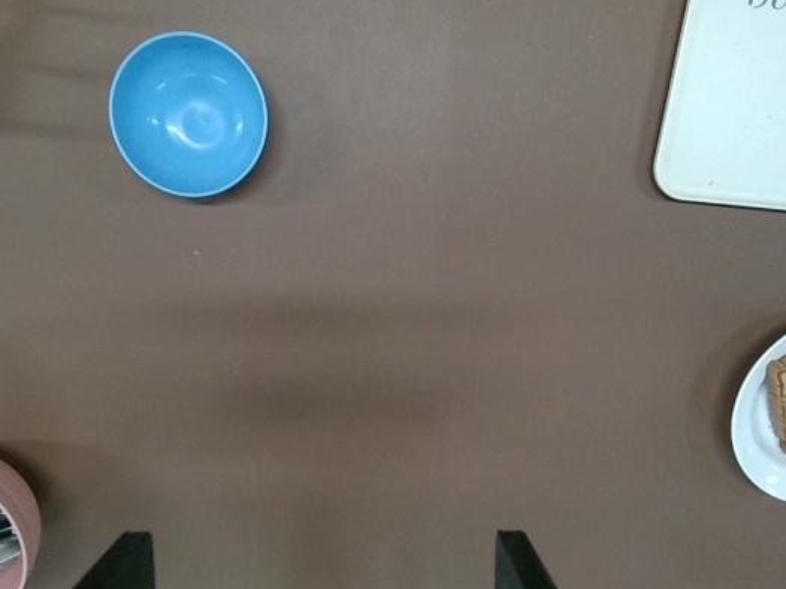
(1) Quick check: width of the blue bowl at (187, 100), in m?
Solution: 0.133m or so.
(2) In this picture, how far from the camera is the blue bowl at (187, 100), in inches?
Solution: 20.7in from the camera.
